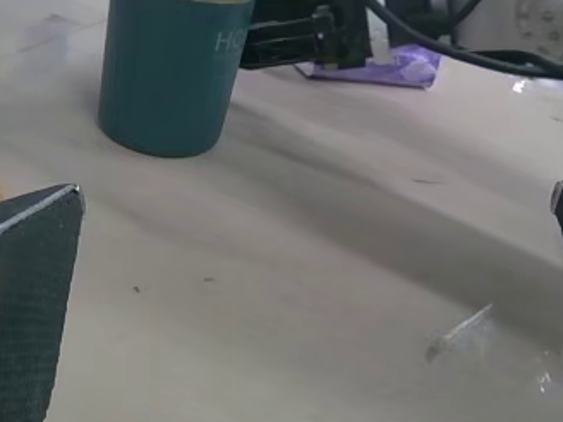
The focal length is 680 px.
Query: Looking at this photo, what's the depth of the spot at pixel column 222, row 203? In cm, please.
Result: about 34.0cm
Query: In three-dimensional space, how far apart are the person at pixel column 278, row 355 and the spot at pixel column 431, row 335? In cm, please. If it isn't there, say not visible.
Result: not visible
